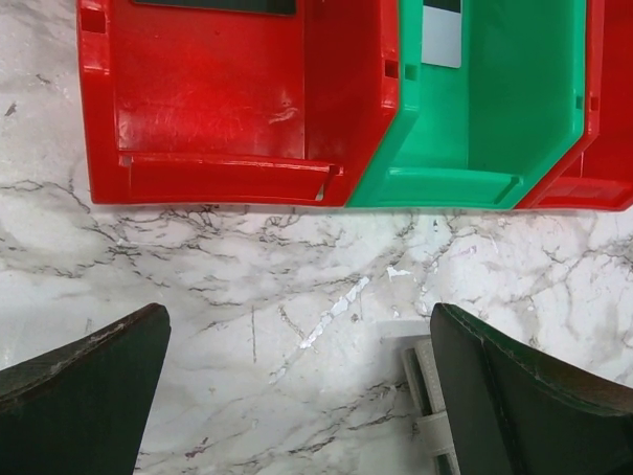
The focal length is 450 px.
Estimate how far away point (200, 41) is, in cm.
22.8
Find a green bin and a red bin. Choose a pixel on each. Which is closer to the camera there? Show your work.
Green bin: at (487, 126), depth ≈ 29.3 cm
Red bin: at (240, 102), depth ≈ 23.9 cm
Comparison: 23.9 < 29.3
Answer: red bin
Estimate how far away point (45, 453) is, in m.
0.08
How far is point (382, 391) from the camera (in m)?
0.29
